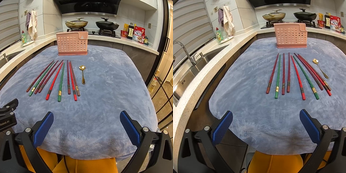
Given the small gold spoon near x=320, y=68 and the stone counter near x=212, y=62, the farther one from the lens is the stone counter.
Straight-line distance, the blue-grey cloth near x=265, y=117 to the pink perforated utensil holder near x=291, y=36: 41.2 centimeters.
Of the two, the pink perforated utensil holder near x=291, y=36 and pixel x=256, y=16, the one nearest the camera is the pink perforated utensil holder near x=291, y=36.
